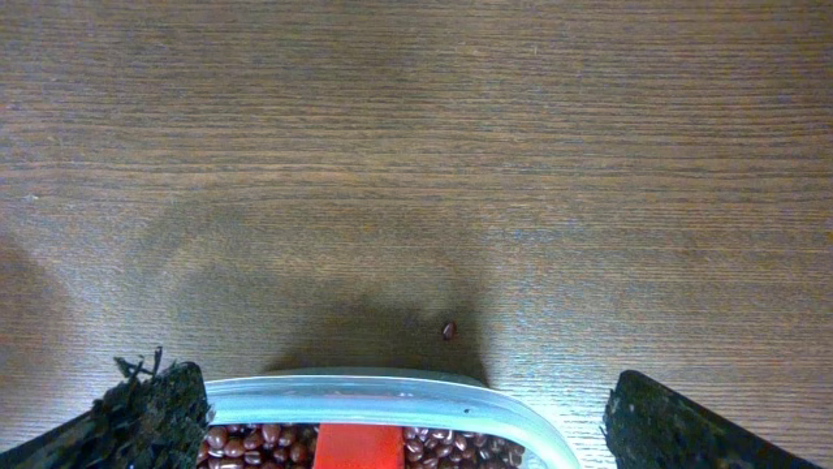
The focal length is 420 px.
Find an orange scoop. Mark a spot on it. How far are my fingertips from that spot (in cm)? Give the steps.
Where the fingertips would meet: pixel (411, 388), depth ≈ 9.5 cm
Orange scoop: pixel (357, 447), depth ≈ 14.8 cm
Forward = object depth - fingertip depth = 14.8 - 9.5 = 5.3 cm
Right of the fingertips ≈ -1.9 cm
Down from the fingertips ≈ 4.1 cm
Total distance = √(forward² + right² + down²) = √(5.3² + (-1.9)² + 4.1²) = 7.0 cm
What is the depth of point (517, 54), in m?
0.19
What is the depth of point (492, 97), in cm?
19.5
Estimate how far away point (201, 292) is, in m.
0.20
